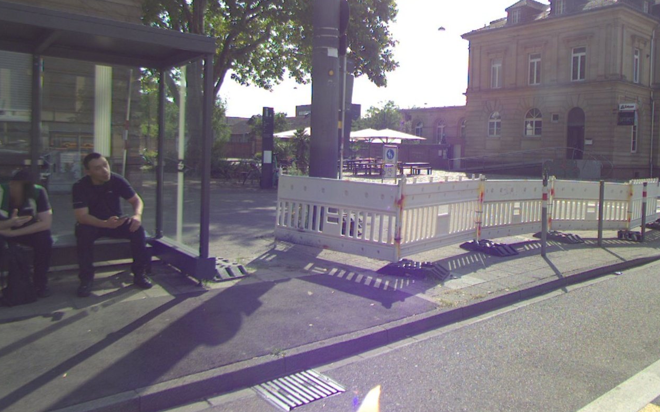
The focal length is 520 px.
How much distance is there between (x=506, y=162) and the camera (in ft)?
114

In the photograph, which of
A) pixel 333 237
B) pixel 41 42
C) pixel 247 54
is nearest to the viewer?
pixel 41 42

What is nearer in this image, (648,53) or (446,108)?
(648,53)

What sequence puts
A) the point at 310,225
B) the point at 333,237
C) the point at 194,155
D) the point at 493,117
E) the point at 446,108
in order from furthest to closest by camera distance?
the point at 446,108 > the point at 493,117 > the point at 194,155 > the point at 333,237 > the point at 310,225

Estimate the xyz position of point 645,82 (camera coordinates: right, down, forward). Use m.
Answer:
(20.07, -7.51, 30.78)

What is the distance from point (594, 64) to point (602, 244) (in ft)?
87.7

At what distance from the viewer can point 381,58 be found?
2203 centimetres

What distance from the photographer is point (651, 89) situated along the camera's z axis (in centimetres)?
3187

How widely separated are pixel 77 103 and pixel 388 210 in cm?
1005

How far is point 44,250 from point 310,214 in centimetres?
317

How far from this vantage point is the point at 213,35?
17.3 ft

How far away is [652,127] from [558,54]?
786cm

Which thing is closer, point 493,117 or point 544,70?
point 544,70

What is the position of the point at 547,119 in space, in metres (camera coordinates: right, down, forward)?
(14.67, -5.59, 33.50)

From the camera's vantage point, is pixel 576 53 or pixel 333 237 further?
pixel 576 53

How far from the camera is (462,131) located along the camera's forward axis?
47.5 meters

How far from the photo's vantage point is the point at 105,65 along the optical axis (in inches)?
247

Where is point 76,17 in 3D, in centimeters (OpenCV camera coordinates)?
(-214, -156, 461)

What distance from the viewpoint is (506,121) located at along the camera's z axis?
1429 inches

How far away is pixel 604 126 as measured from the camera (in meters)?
30.2

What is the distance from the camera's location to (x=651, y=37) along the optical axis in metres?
31.0

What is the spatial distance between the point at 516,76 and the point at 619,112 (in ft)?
26.3

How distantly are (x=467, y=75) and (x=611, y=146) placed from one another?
504 inches
